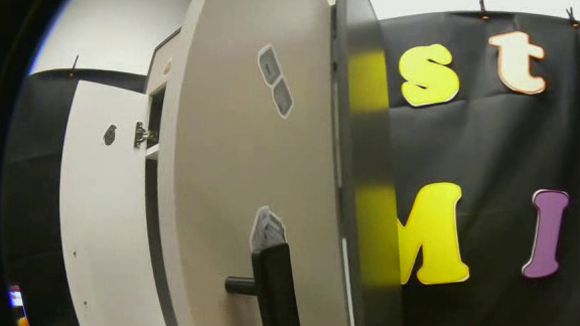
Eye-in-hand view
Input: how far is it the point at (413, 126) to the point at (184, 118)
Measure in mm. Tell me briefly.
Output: About 817 mm, straight-line.
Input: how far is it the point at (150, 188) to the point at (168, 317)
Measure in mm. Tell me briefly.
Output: About 343 mm, straight-line.
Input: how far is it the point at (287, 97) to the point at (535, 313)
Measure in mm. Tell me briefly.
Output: About 969 mm, straight-line.
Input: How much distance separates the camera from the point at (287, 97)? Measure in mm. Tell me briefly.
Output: Approximately 265 mm.
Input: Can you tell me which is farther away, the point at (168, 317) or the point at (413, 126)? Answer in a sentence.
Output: The farther one is the point at (413, 126).
